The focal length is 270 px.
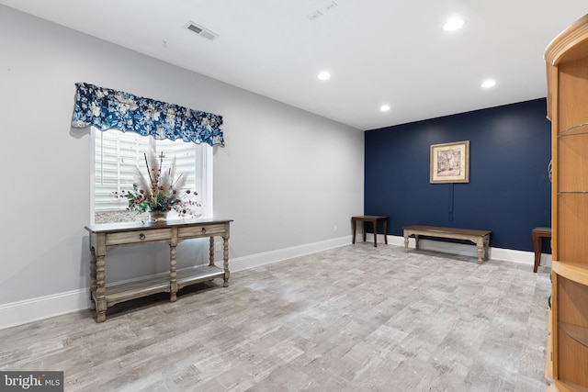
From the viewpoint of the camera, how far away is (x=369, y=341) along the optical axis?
2041 mm

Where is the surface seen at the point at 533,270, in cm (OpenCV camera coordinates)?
(348, 108, 388)

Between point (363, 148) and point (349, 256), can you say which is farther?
point (363, 148)

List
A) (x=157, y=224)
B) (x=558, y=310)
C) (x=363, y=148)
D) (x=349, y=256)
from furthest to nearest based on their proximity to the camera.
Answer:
1. (x=363, y=148)
2. (x=349, y=256)
3. (x=157, y=224)
4. (x=558, y=310)

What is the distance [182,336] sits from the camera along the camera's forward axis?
6.89 ft

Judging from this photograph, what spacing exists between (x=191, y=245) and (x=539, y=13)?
4.21 metres

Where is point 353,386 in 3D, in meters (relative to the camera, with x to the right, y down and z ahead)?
(0.35, 1.11, 1.56)

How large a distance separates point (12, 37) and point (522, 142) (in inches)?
258

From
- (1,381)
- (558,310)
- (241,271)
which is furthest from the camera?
(241,271)

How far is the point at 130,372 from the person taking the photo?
167cm

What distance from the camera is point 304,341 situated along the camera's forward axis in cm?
203

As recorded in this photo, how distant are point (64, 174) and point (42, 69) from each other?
3.16 feet

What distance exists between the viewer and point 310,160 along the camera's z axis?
5.07 meters

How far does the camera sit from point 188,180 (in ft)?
11.5

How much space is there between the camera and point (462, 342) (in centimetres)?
201

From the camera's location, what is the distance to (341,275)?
12.0 ft

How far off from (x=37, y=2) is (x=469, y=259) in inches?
248

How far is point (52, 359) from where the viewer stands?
180 centimetres

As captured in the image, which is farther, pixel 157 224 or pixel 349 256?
pixel 349 256

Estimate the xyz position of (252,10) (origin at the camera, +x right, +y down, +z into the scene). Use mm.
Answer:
(-360, -1597, 2297)

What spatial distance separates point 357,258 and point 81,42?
4.58m

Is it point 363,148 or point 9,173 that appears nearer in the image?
point 9,173

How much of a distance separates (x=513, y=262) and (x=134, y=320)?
543 cm
